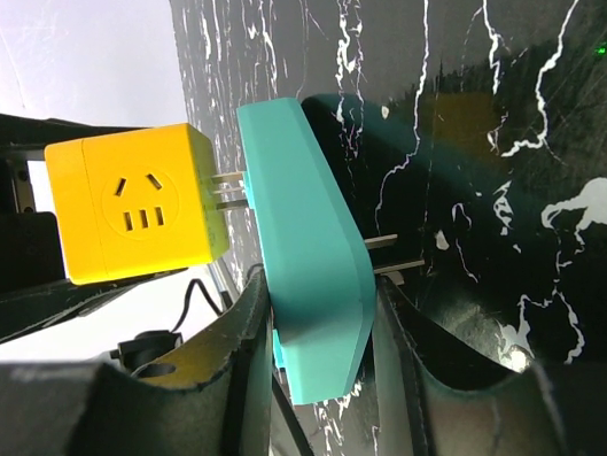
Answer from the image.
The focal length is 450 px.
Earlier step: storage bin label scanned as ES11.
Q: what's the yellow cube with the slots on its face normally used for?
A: Plugging in electrical devices
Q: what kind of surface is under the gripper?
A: Black marble-look surface with white veins
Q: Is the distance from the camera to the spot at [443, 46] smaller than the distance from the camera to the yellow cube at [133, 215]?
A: yes
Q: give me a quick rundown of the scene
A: A dark gripper is holding a teal block, with thin metal prongs visible on either side of it. A yellow cube with socket slots is beside it on the left, in front of dark hardware. Below is a shiny black surface with white veining, and there's a plain white area at the left.
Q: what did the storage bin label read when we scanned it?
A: The bin label read ES11.
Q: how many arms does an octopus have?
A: Eight
